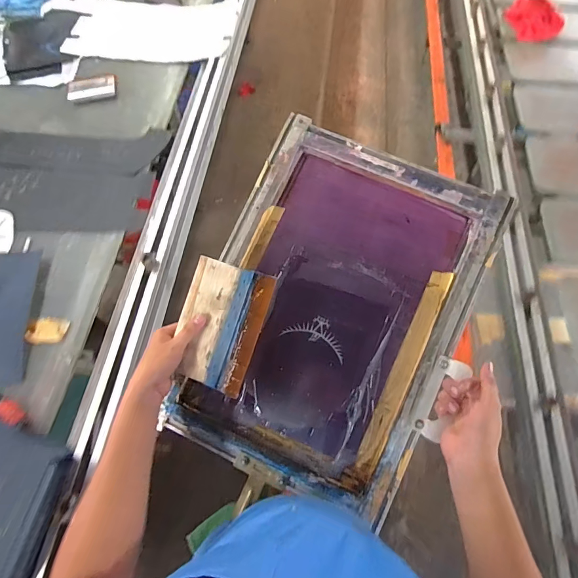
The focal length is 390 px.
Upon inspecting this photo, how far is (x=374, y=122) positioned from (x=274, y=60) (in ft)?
2.664

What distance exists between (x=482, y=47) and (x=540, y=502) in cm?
123.6

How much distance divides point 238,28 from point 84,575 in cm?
145.7

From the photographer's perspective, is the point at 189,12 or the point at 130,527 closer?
the point at 130,527

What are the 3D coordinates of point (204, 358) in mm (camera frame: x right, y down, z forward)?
(-124, 102, 567)

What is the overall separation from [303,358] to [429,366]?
194 mm

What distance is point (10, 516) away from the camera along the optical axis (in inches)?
25.90

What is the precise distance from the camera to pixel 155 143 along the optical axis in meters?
1.109

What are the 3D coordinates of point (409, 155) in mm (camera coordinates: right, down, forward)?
(622, -686, 1990)

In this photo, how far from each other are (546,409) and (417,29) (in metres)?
2.475

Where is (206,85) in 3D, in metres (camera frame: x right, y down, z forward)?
(-0.244, -0.599, 1.139)

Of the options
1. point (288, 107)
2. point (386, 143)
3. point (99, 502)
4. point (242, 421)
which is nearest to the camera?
point (99, 502)

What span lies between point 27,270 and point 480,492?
3.309ft

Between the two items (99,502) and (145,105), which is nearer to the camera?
(99,502)

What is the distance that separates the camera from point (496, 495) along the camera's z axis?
1.431ft

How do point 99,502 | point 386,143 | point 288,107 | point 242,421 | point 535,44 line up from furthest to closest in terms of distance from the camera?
point 288,107, point 386,143, point 535,44, point 242,421, point 99,502

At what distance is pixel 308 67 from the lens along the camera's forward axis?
7.715 feet

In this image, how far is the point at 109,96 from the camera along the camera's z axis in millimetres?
1182

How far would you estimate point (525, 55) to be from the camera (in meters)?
1.340

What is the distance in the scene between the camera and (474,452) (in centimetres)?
46.5

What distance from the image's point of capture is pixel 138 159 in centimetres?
106.2

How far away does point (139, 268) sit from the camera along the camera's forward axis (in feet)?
2.842

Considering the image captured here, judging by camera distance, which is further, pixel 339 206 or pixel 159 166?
pixel 159 166
